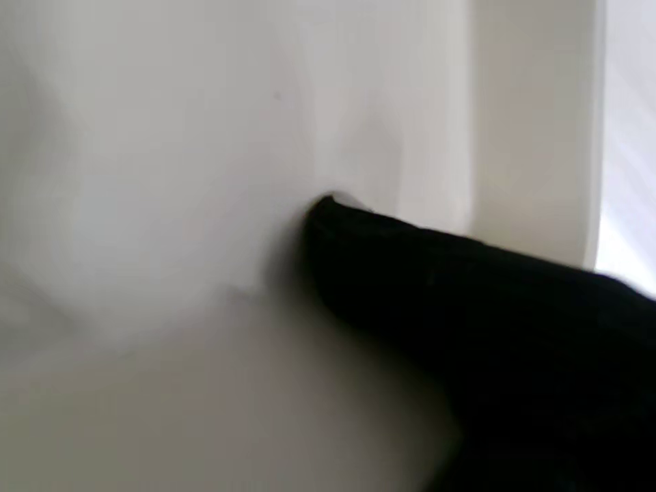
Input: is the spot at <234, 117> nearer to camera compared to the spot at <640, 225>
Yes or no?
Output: Yes.
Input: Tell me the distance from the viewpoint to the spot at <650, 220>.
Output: Its depth is about 20.7 cm.
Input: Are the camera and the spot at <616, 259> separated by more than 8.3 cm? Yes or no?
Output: Yes.
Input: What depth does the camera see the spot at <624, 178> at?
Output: Somewhere near 20.2 cm.
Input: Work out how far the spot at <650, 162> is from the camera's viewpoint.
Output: Estimated at 20.8 cm.
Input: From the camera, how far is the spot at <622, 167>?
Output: The spot at <622, 167> sits about 20.2 cm away.
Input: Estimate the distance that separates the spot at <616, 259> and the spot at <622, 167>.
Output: About 5.3 cm, straight-line.
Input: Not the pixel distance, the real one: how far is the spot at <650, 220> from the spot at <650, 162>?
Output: Around 3.4 cm, point to point.
